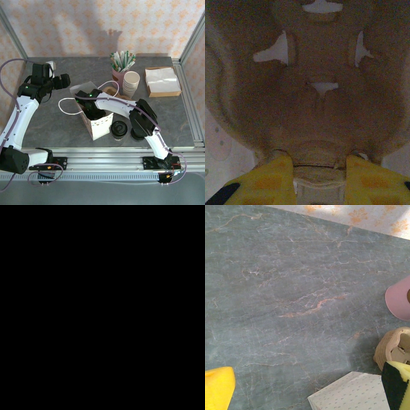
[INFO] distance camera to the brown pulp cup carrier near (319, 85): 10.8 centimetres
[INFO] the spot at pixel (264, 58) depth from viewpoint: 9.9 centimetres
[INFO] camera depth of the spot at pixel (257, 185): 6.8 centimetres
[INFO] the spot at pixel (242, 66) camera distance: 9.1 centimetres
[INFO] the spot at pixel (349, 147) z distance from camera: 8.6 centimetres
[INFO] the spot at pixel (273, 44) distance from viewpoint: 10.1 centimetres
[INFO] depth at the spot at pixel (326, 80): 10.7 centimetres
